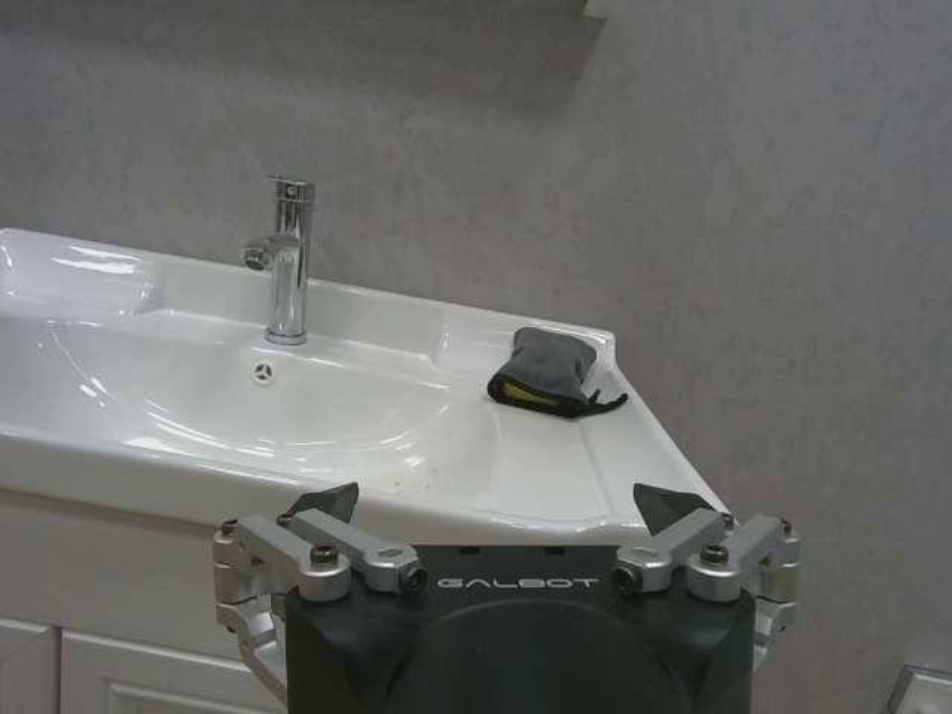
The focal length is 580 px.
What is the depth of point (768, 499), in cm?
80.3
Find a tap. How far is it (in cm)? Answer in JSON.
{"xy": [283, 252], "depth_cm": 64.1}
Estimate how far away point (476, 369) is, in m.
0.692
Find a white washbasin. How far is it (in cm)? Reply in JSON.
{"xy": [150, 402], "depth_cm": 64.0}
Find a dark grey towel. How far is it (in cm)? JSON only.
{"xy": [543, 375], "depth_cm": 60.2}
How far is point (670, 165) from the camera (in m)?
0.706
